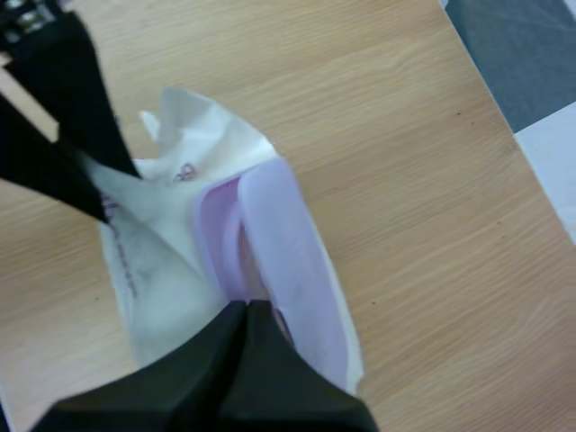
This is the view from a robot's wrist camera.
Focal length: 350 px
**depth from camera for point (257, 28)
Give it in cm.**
29.8 cm

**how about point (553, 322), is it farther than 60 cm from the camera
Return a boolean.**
false

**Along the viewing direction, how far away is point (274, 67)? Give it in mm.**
294 mm

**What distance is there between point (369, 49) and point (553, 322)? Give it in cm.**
28.7 cm

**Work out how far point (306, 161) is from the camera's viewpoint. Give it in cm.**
28.2 cm

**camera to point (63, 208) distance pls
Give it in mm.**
242 mm

